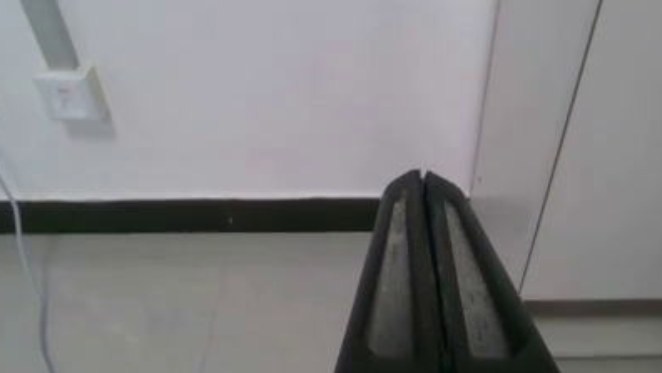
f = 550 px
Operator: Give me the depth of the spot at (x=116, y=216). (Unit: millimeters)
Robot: 754 mm
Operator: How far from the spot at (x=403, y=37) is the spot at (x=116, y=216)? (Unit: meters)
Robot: 0.449 m
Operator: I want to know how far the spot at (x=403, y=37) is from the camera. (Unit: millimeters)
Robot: 607 mm
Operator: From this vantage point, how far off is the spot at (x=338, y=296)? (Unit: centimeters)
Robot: 69.3 cm
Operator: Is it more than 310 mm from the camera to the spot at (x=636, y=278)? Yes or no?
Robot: yes
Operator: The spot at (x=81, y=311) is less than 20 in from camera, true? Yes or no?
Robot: no
